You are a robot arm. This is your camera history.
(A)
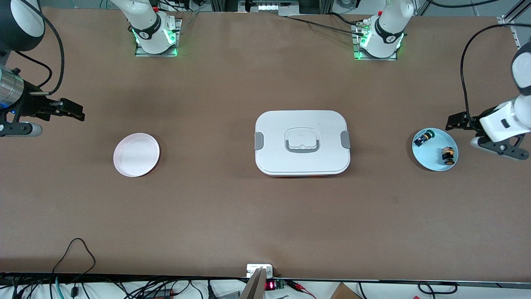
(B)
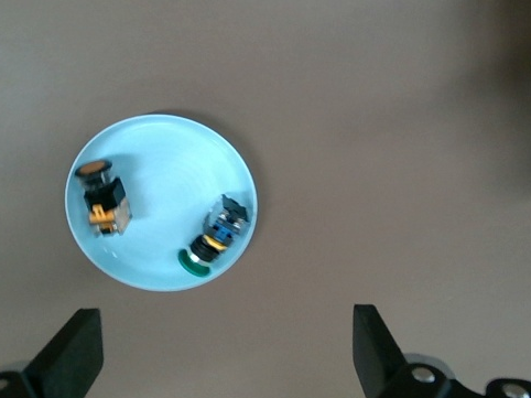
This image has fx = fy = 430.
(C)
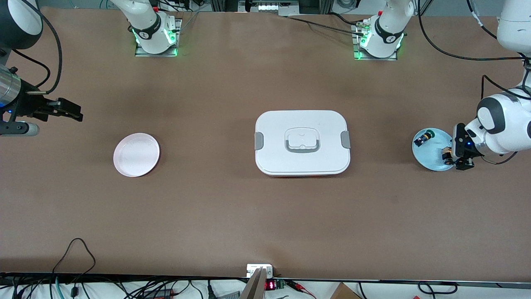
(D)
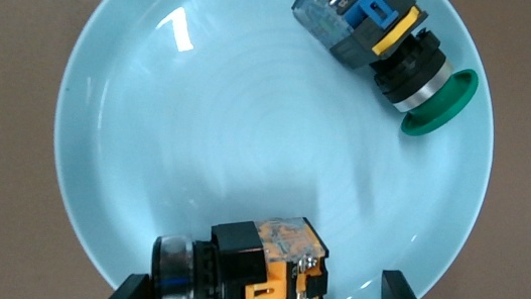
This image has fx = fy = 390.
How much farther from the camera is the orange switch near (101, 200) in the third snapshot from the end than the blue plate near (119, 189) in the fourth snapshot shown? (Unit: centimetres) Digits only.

22.1

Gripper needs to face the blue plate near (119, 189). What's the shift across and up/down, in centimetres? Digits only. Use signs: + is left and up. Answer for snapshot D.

+6.7, +3.6

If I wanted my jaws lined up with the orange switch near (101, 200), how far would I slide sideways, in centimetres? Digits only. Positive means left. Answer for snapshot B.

+13.3

